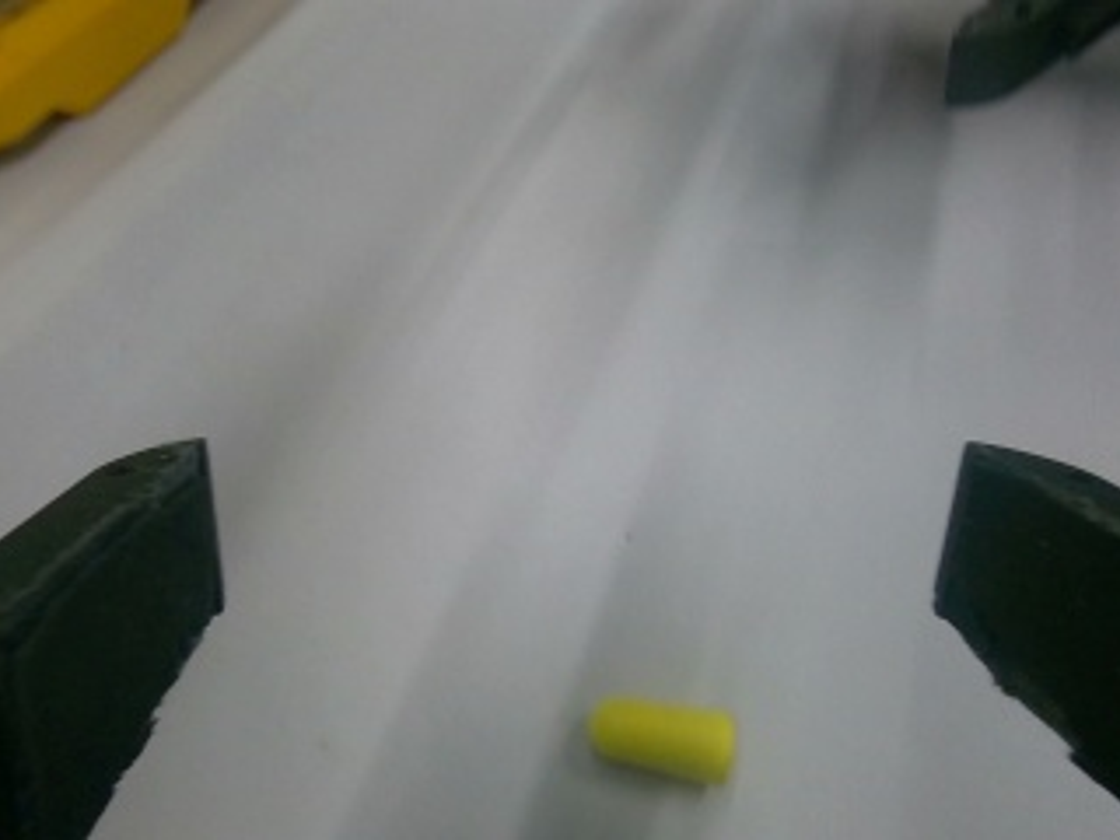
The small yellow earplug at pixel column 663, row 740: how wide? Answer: 1.2 cm, roughly.
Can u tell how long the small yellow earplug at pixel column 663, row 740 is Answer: I'd guess 2.5 cm.
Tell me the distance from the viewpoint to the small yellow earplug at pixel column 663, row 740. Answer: The camera is 13.1 cm from the small yellow earplug at pixel column 663, row 740.
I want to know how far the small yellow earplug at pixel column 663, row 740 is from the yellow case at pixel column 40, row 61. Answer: Just about 22.7 cm.
